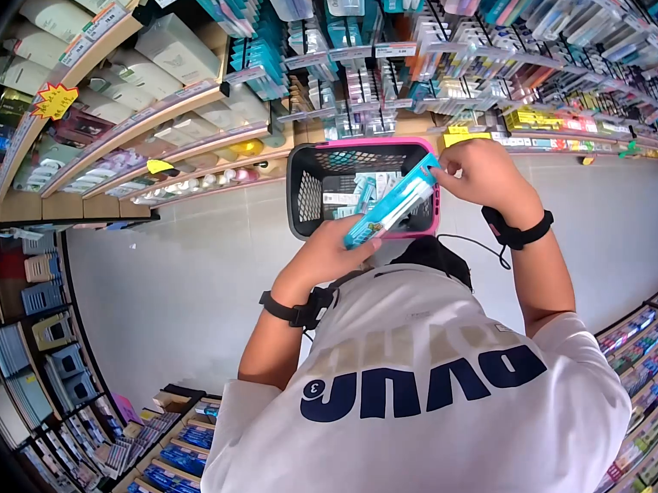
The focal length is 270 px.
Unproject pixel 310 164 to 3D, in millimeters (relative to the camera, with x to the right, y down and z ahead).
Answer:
(-86, -359, 1123)

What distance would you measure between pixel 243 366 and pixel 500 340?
36.4cm

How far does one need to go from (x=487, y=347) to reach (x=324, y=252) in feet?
0.782

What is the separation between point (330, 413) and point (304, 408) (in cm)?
2.8

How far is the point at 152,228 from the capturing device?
68.14 inches

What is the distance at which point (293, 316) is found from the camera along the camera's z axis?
1.203 feet

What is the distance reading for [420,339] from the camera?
0.263 meters

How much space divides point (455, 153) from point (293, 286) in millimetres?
289

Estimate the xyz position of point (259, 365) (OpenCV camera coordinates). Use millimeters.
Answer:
(-107, 180, 362)

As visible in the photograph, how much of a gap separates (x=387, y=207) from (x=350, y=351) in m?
0.209

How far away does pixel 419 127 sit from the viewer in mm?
1113

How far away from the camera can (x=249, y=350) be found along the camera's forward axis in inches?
14.87

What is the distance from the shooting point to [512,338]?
22.7cm

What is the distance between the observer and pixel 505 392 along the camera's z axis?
0.543 feet

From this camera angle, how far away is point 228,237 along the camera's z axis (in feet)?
5.523

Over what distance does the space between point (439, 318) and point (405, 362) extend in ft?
0.285

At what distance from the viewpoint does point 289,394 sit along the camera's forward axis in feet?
0.782

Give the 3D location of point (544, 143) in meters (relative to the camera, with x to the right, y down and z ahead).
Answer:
(1.202, -0.571, 1.033)
